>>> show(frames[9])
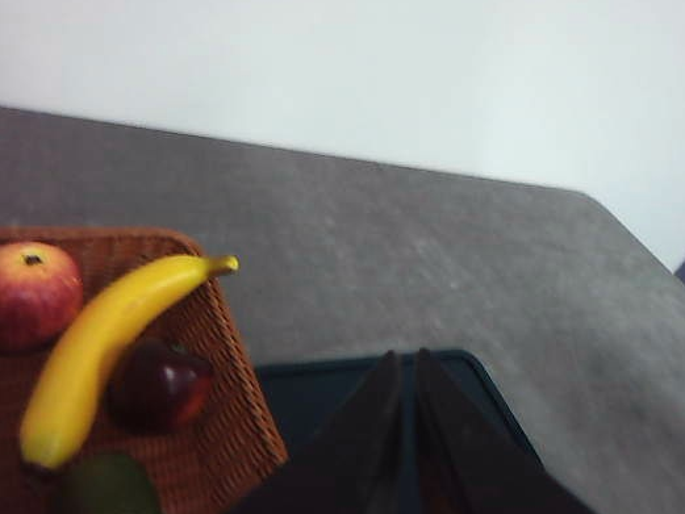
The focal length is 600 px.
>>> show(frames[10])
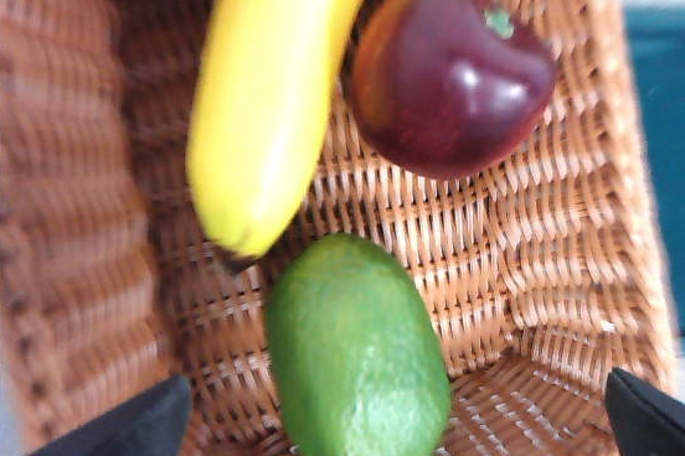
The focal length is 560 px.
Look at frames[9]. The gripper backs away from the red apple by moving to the right.
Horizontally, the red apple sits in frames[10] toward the right.
